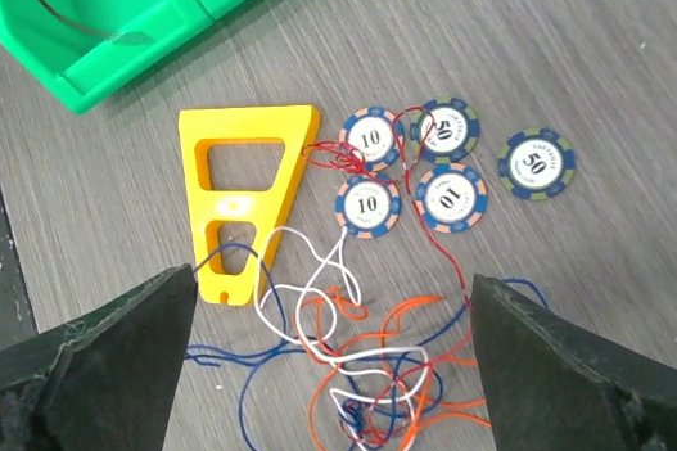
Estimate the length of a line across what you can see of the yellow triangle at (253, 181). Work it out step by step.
Actual size ≈ 9.1 cm
Edge pixels: (248, 108), (259, 250)
Size in the image = √((259 - 248)² + (250 - 108)²) = 142 px
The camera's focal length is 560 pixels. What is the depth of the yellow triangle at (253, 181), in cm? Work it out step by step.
Depth = focal length × actual size / size in the image = 560 × 9.1 / 142 = 35.9 cm
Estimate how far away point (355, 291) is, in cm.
33.1
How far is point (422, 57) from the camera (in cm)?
33.5
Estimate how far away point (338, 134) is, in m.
0.347
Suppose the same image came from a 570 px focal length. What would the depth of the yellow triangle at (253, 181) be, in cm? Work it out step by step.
Depth = focal length × actual size / size in the image = 570 × 9.1 / 142 = 36.5 cm
